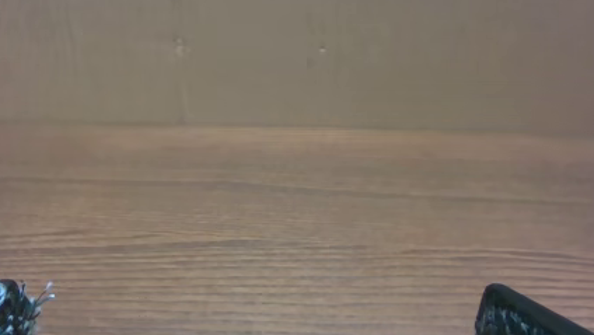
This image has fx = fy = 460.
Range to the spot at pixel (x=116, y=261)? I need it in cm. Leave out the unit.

38.1

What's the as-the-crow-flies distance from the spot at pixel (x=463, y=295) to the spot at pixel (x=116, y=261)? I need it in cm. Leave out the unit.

27.9

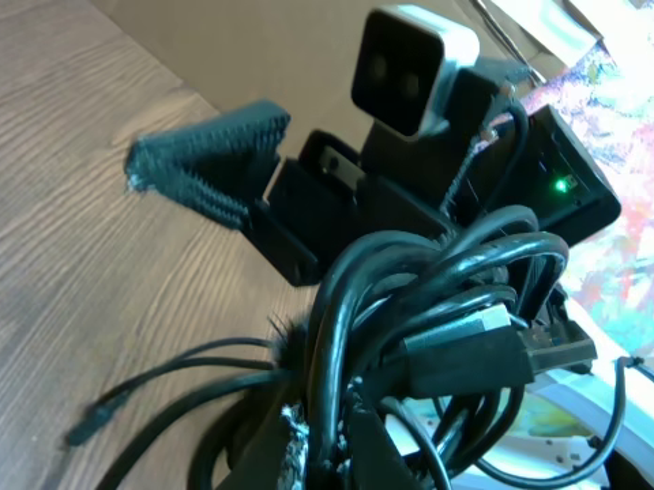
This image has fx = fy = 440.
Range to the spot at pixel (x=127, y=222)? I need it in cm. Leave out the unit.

55.9

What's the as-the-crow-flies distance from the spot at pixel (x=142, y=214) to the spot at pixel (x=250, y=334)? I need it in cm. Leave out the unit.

21.2

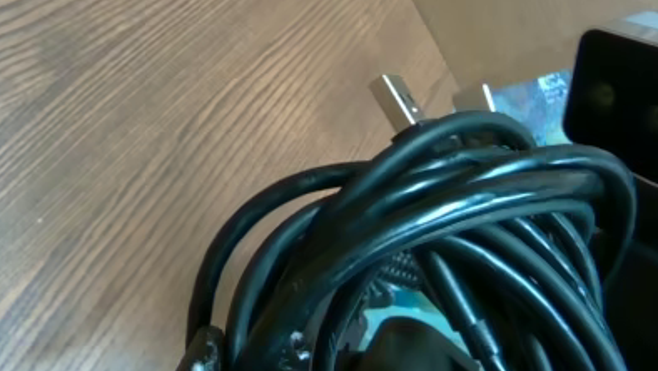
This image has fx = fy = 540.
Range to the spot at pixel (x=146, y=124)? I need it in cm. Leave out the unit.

42.4

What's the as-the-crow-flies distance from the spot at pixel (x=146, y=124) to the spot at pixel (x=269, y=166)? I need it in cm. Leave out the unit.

13.8

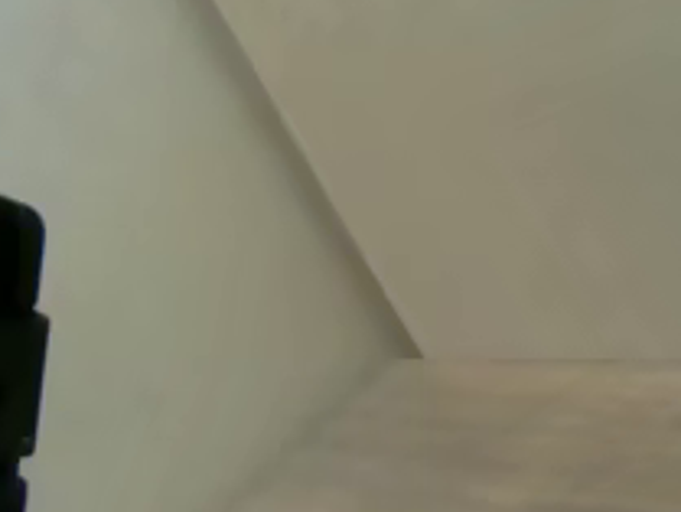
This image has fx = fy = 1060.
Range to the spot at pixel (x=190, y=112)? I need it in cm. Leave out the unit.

111.0

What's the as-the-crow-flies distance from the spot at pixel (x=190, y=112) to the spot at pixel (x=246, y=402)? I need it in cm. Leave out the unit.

30.1

